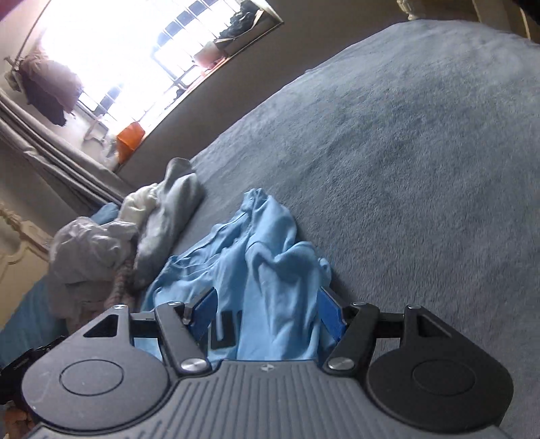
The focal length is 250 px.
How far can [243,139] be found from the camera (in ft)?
2.08

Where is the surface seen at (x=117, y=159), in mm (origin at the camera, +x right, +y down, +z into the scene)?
(-1113, -532, 1563)

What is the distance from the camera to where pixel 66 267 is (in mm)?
490

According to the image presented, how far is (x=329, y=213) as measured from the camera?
311 mm

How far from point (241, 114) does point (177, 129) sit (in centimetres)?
40.1

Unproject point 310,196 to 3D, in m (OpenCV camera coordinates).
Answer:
(0.059, -0.050, 0.350)

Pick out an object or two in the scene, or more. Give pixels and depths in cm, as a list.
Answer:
- shirt [270, 270]: 27.4 cm

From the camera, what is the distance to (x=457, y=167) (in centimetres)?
22.0

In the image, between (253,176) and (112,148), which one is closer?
(253,176)

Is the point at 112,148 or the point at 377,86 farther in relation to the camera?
the point at 112,148

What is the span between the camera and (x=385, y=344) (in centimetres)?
17.1

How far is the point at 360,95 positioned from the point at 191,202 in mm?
435

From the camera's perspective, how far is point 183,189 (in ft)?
1.91

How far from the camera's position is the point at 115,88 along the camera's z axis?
65.79 inches

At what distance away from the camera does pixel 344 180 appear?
0.32 m

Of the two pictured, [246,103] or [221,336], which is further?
[246,103]

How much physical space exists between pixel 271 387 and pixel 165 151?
64.73 inches

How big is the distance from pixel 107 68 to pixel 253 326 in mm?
2420
